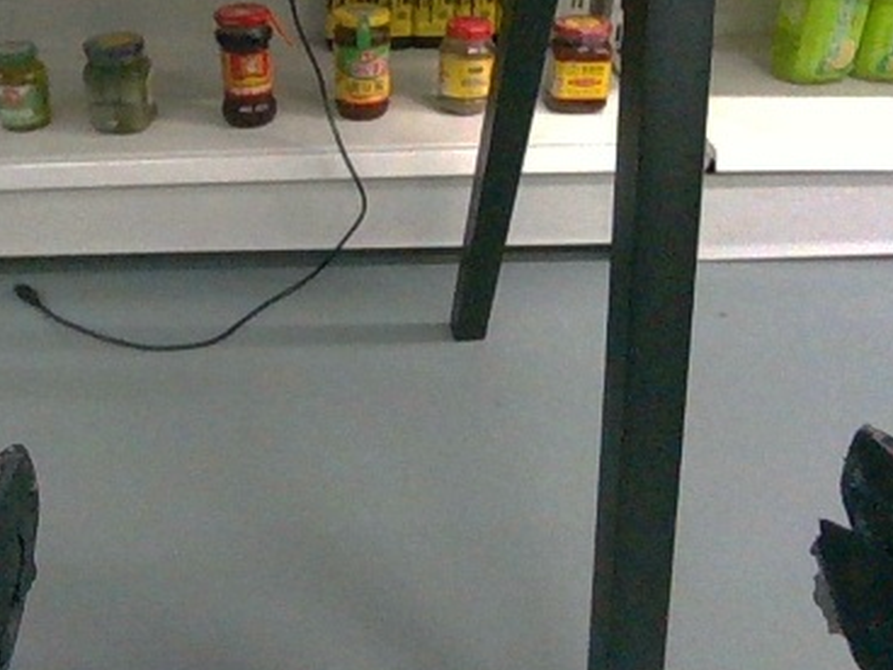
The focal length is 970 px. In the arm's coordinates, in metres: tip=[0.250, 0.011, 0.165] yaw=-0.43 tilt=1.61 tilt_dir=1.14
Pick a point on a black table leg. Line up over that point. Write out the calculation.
Black table leg: pixel (653, 258)
Where the gripper would land: below the picture
Offset right in the picture ≈ 0.144 m
Offset up in the picture ≈ 0.371 m
Picture right, in the arm's axes = (cos(yaw), sin(yaw)) = (cos(-0.43), sin(-0.43)) = (0.909, -0.417)
Picture up, in the arm's axes = (-sin(yaw), cos(yaw)) = (0.417, 0.909)
Move = offset right × picture right + offset up × picture up = 0.144 × (0.909, -0.417) + 0.371 × (0.417, 0.909) = (0.286, 0.277) m
Target = tip + move = (0.250, 0.011) + (0.286, 0.277) = (0.536, 0.288) m
Distance to move = √(0.286² + 0.277²) = 0.398 m
Lined up before moving (within 0.02 m)? 0.398 ≥ 0.02, so no
